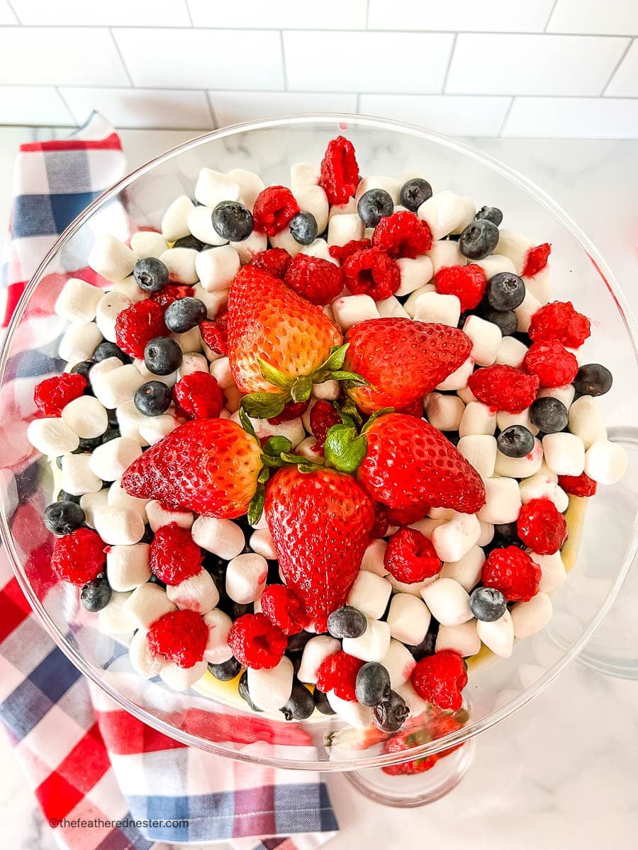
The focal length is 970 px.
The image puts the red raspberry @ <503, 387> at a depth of 301 mm.
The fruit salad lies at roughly 298 mm from the camera.
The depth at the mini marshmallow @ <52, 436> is 308 mm.
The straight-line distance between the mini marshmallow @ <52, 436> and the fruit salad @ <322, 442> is 86 mm.
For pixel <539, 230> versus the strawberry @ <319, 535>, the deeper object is pixel <539, 230>.
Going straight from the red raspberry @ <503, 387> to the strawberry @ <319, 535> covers 76 mm.
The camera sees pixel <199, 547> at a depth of 299 mm.
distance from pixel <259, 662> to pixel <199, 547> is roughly 39 mm
